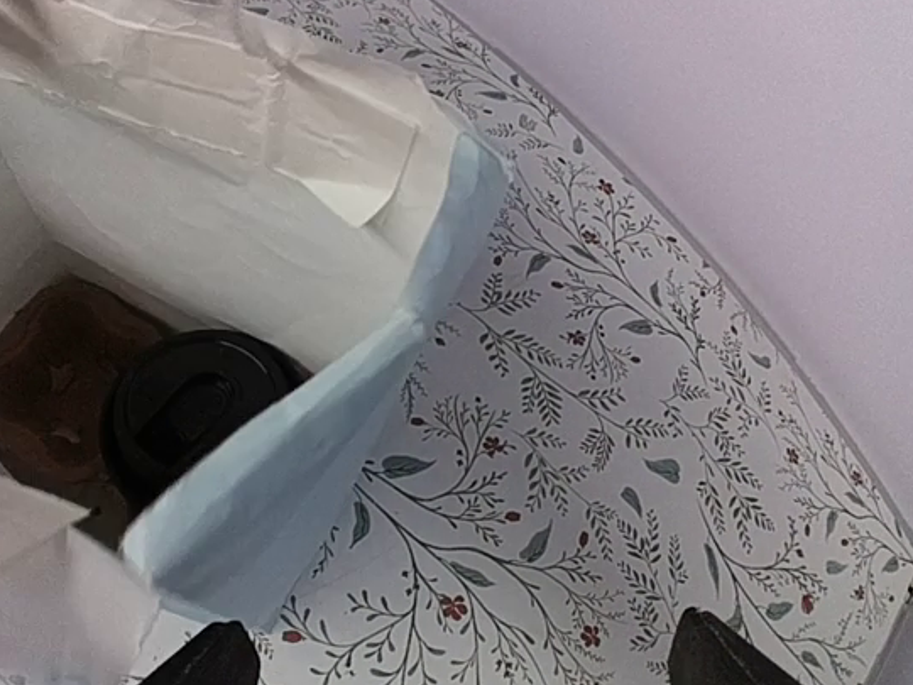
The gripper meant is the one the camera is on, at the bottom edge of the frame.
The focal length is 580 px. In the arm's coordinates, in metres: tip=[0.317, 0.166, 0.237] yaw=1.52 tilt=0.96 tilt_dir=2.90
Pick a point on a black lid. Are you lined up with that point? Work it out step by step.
Black lid: pixel (203, 381)
Spot straight below the gripper: (354, 648)
Offset right in the image ≈ -0.074 m
Offset up in the image ≈ 0.097 m
Image right, in the arm's axes = (cos(yaw), sin(yaw)) = (cos(1.52), sin(1.52)) = (0.051, 0.999)
Image up, in the arm's axes = (-sin(yaw), cos(yaw)) = (-0.999, 0.051)
Move = offset right × image right + offset up × image up = -0.074 × (0.051, 0.999) + 0.097 × (-0.999, 0.051) = (-0.101, -0.069) m
New position = tip + move = (0.317, 0.166) + (-0.101, -0.069) = (0.216, 0.097) m
Distance to move = √((-0.101)² + (-0.069)²) = 0.122 m
Lined up (within 0.02 m)? 0.122 ≥ 0.02, so no
